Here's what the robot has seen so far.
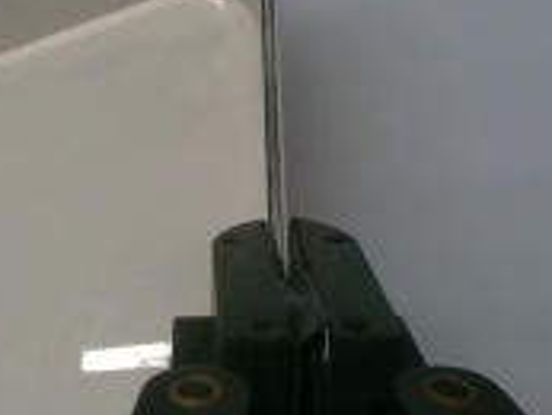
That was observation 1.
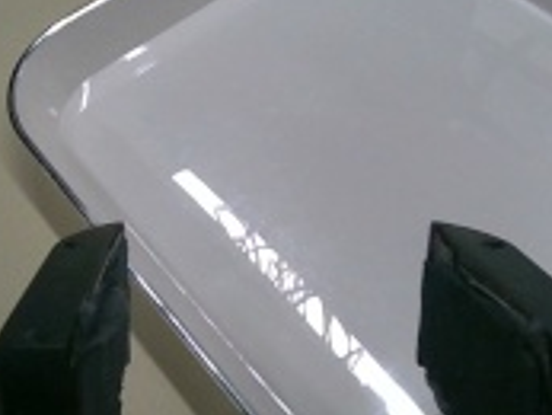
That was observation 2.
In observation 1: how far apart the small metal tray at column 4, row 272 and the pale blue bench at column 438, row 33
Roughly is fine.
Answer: Best guess: 11 cm.
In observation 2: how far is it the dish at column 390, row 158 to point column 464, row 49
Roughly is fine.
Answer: It's about 5 cm.
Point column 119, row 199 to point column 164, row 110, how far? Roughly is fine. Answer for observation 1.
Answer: Just about 2 cm.
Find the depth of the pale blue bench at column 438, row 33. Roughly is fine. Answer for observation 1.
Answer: Estimated at 15 cm.
